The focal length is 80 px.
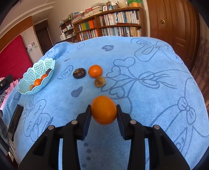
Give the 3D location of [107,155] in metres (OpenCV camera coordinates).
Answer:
(0.006, 0.110, 0.094)

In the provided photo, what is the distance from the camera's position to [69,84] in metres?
0.232

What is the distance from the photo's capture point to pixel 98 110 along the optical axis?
0.322 feet

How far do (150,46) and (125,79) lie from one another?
0.791 ft

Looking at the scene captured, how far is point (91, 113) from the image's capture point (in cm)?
10.6

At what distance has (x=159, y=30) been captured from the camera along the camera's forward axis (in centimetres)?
73.8

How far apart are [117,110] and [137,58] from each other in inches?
8.74

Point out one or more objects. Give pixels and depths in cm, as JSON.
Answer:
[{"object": "small brown fruit", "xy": [99, 81], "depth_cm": 19.0}, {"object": "dark brown fruit", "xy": [79, 75], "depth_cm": 23.2}, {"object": "basket", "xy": [43, 62], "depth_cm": 31.4}, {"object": "towel", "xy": [143, 58], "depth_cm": 24.9}]

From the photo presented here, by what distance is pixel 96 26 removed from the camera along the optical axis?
49.78 inches

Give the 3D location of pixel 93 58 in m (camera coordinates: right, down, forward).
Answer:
(-0.042, -0.110, 0.310)

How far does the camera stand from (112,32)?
113.5cm

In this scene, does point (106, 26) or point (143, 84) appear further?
point (106, 26)

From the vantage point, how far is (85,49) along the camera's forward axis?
1.372 feet

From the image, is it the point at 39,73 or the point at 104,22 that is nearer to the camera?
the point at 39,73

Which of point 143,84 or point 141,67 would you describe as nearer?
point 143,84

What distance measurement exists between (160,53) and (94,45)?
1.151 feet

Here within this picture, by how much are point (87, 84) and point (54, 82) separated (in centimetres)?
14.7

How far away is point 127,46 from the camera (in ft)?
1.129
